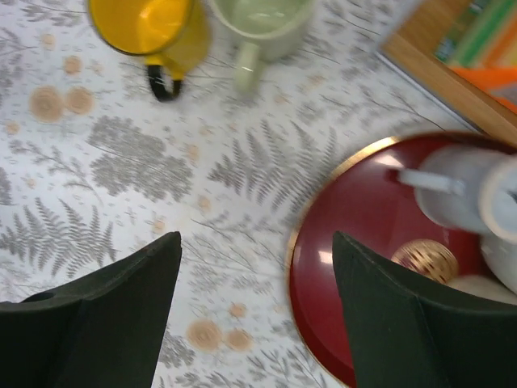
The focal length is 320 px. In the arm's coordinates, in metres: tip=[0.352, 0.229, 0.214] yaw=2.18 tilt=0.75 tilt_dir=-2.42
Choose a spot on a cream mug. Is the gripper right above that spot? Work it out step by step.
Cream mug: pixel (280, 35)
Where the gripper would land: (277, 191)
Gap right in the picture: about 0.006 m
Gap up in the picture: about 0.131 m
Picture right, in the arm's axes = (cos(yaw), sin(yaw)) = (cos(2.18), sin(2.18)) = (-0.572, 0.820)
Picture up, in the arm's axes = (-sin(yaw), cos(yaw)) = (-0.820, -0.572)
Move = gap right * picture right + gap up * picture up = 0.006 * (-0.572, 0.820) + 0.131 * (-0.820, -0.572) = (-0.111, -0.070) m
Target = tip + move = (0.352, 0.229) + (-0.111, -0.070) = (0.241, 0.159) m
Distance to move = sqrt((-0.111)^2 + (-0.070)^2) = 0.131 m
Lined up (within 0.02 m)? 0.131 >= 0.02, so no
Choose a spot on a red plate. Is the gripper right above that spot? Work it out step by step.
Red plate: pixel (363, 202)
Where the gripper would land: (277, 191)
Gap right in the picture: about 0.092 m
Gap up in the picture: about -0.011 m
Picture right, in the arm's axes = (cos(yaw), sin(yaw)) = (cos(2.18), sin(2.18)) = (-0.572, 0.820)
Picture up, in the arm's axes = (-sin(yaw), cos(yaw)) = (-0.820, -0.572)
Move = gap right * picture right + gap up * picture up = 0.092 * (-0.572, 0.820) + (-0.011) * (-0.820, -0.572) = (-0.044, 0.082) m
Target = tip + move = (0.352, 0.229) + (-0.044, 0.082) = (0.308, 0.311) m
Distance to move = sqrt((-0.044)^2 + 0.082^2) = 0.093 m
Lined up (within 0.02 m)? 0.093 >= 0.02, so no
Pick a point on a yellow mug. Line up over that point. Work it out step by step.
Yellow mug: pixel (128, 19)
Where the gripper would land: (277, 191)
Gap right in the picture: about -0.139 m
Gap up in the picture: about 0.166 m
Picture right, in the arm's axes = (cos(yaw), sin(yaw)) = (cos(2.18), sin(2.18)) = (-0.572, 0.820)
Picture up, in the arm's axes = (-sin(yaw), cos(yaw)) = (-0.820, -0.572)
Move = gap right * picture right + gap up * picture up = -0.139 * (-0.572, 0.820) + 0.166 * (-0.820, -0.572) = (-0.057, -0.209) m
Target = tip + move = (0.352, 0.229) + (-0.057, -0.209) = (0.295, 0.020) m
Distance to move = sqrt((-0.057)^2 + (-0.209)^2) = 0.217 m
Already lined up (within 0.02 m)? 0.217 >= 0.02, so no
